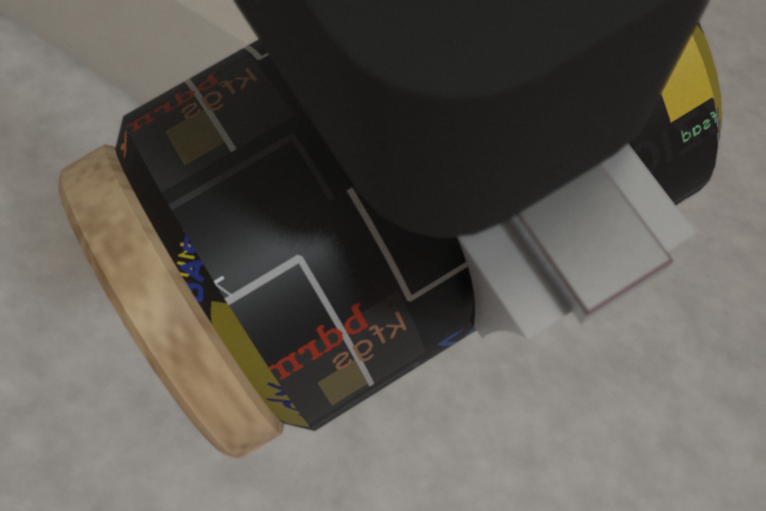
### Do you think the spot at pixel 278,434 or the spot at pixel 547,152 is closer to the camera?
the spot at pixel 547,152

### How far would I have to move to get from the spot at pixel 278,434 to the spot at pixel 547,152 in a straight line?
13.3 centimetres

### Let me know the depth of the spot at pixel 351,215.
19.1 centimetres

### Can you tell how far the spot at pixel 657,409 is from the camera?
161.4 centimetres

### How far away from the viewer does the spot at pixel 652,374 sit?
166.2 centimetres

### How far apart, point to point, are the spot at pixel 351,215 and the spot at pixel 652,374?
156.2 centimetres

